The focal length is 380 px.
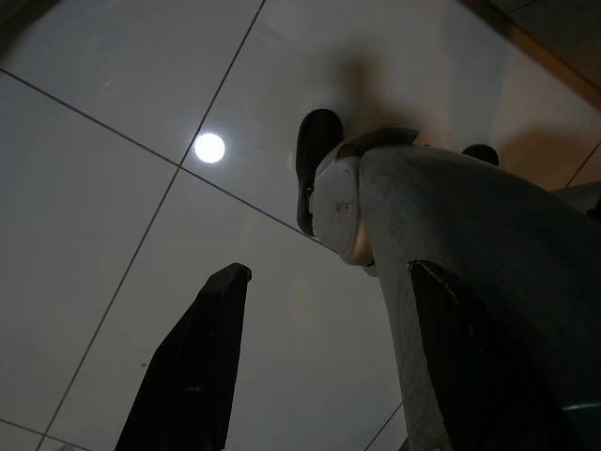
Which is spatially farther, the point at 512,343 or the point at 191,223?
the point at 191,223

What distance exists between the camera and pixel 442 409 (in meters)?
0.09

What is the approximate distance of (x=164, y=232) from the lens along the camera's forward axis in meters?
0.64

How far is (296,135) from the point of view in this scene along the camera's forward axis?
2.032 ft

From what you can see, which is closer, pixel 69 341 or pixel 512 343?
pixel 512 343

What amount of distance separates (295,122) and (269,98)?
2.12 inches

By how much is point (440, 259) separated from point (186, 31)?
0.57m

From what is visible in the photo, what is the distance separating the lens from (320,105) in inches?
23.86

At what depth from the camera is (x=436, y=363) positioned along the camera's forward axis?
91 mm

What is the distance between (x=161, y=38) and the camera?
0.56 meters

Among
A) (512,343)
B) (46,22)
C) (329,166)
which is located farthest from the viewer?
(46,22)

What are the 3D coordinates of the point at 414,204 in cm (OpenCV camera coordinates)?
(4.6, -0.7, 16.0)

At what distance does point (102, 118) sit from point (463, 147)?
1.886 feet

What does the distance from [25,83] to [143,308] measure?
0.39 metres

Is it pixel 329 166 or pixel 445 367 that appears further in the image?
pixel 329 166

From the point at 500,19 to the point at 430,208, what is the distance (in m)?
0.59

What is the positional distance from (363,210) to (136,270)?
0.54 m

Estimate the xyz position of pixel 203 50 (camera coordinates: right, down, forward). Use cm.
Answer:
(-14.9, -25.5, 57.3)

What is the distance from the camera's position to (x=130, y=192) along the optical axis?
0.62 meters

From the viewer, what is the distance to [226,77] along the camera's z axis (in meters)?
0.59

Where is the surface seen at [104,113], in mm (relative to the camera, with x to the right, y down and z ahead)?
(-303, -164, 584)

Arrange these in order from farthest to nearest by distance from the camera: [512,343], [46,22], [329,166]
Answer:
[46,22]
[329,166]
[512,343]

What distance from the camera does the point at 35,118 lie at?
1.889 ft
